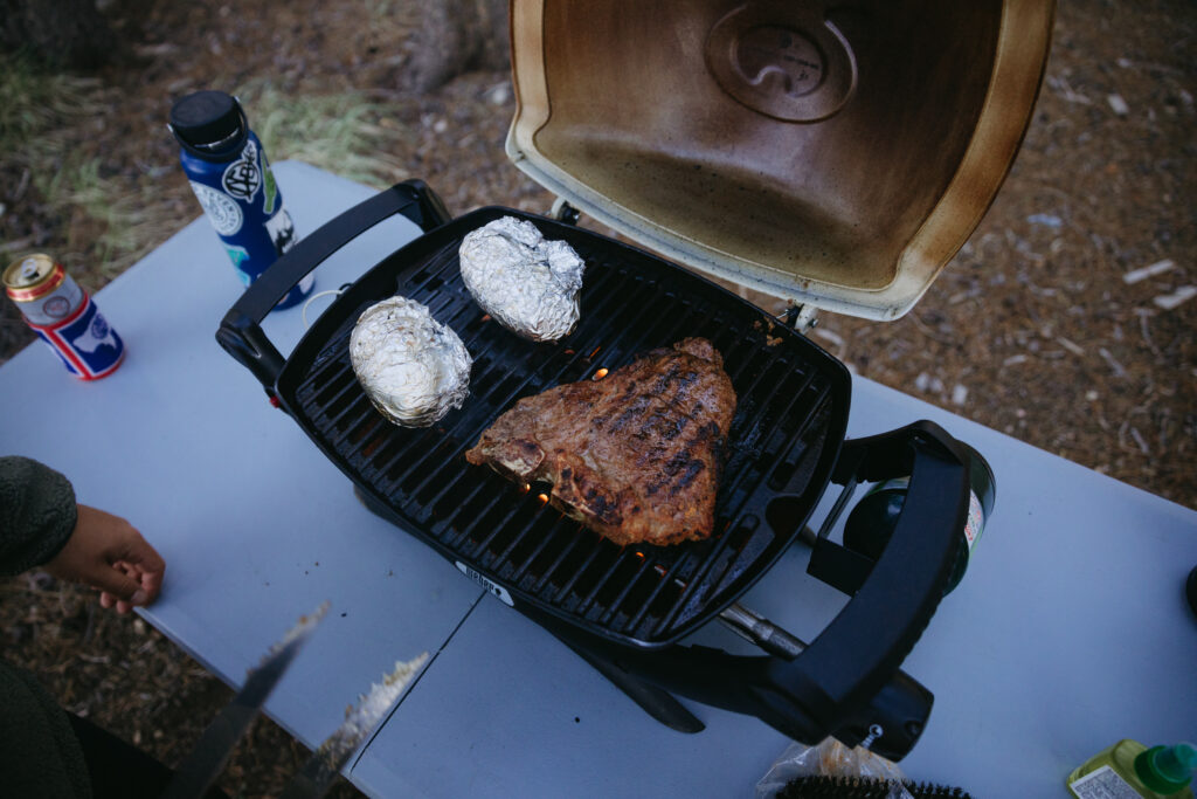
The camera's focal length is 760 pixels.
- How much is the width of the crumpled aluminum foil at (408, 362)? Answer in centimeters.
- Just about 9.1 cm.
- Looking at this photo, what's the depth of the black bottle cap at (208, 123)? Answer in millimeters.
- 760 mm, roughly.
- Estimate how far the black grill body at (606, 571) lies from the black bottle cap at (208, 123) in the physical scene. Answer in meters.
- Looks like 0.589 m.
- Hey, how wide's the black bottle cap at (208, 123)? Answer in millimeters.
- About 69 mm.
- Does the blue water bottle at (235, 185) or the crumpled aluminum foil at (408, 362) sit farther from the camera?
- Looks like the blue water bottle.
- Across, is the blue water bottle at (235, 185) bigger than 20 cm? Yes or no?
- No
